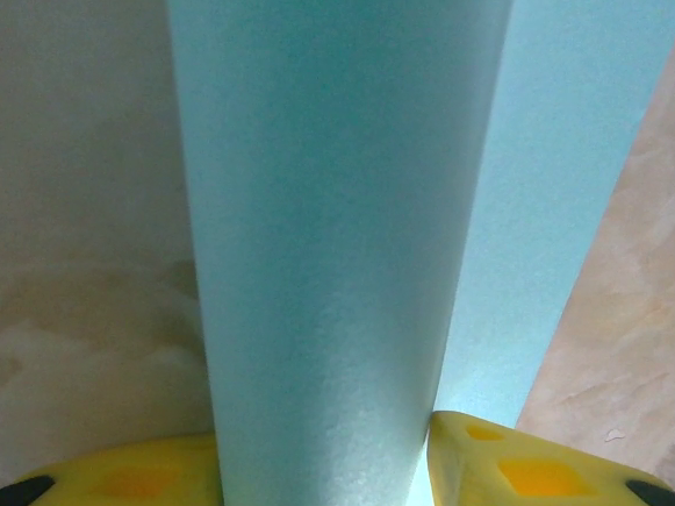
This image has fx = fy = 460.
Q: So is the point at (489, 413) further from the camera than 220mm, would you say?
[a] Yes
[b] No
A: [b]
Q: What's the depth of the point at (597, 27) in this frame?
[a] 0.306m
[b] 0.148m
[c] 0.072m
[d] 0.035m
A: [c]
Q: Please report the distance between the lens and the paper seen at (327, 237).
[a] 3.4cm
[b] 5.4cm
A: [b]
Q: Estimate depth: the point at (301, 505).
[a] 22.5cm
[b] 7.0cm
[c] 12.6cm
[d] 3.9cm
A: [b]
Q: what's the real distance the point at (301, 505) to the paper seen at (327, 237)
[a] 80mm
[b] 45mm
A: [b]
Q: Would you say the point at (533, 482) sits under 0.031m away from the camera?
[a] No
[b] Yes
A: [a]
